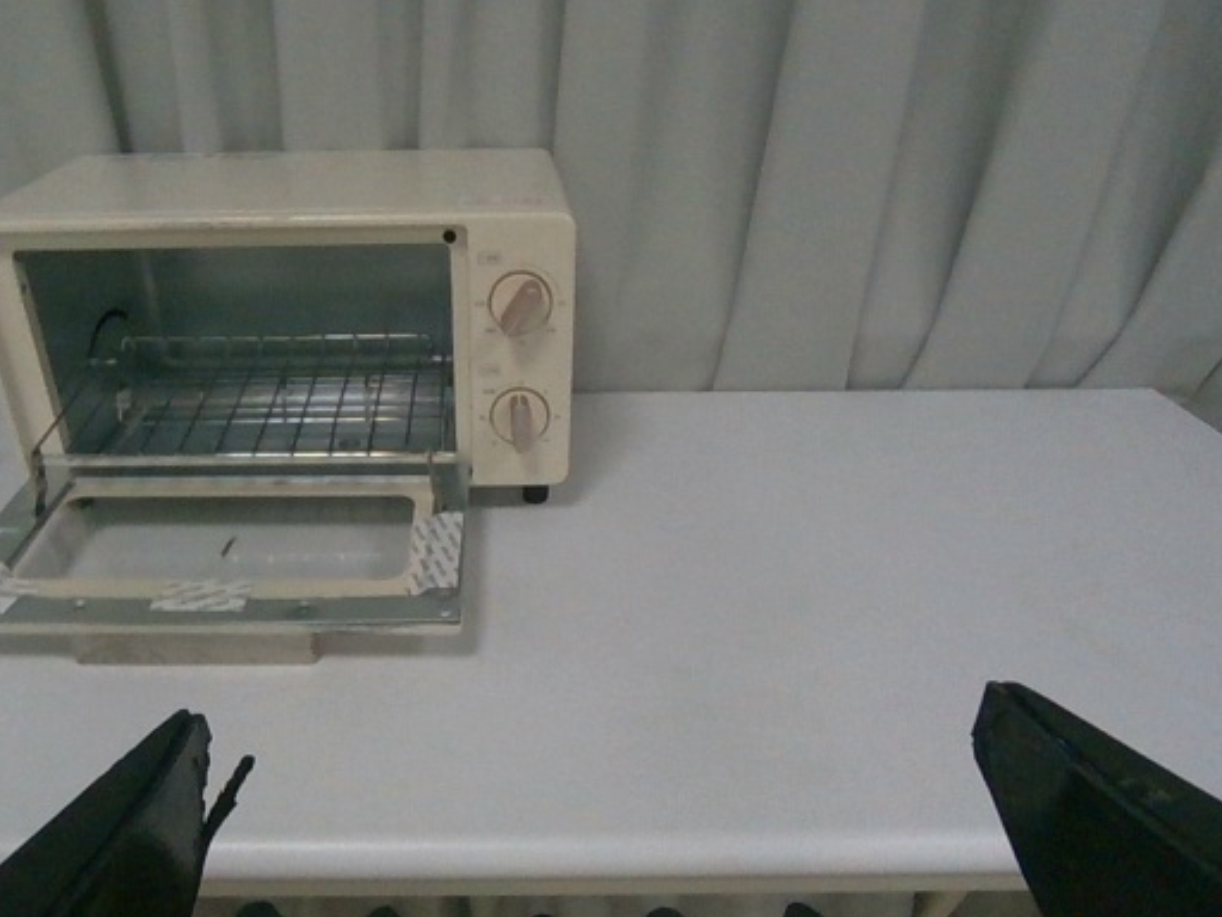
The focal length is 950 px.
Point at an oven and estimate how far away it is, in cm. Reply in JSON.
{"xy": [268, 359], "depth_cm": 74.3}
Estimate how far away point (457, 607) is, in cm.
48.5
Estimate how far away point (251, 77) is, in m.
0.674
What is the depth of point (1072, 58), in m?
0.654
